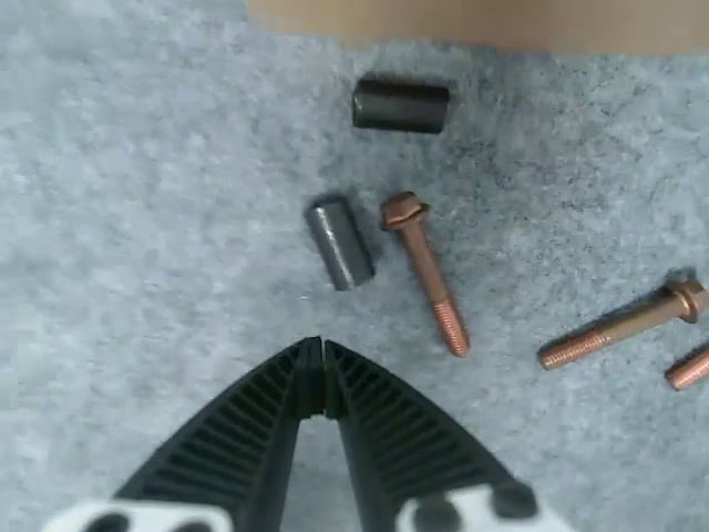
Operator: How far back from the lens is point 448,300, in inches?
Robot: Roughly 8.2 inches from the viewpoint.
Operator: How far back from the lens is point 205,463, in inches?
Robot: Roughly 3.2 inches from the viewpoint.
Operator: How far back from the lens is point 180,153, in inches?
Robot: Roughly 7.5 inches from the viewpoint.
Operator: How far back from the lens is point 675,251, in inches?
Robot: Roughly 8.9 inches from the viewpoint.
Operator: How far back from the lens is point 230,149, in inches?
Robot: Roughly 7.6 inches from the viewpoint.
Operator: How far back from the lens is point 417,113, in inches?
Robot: Roughly 7.3 inches from the viewpoint.
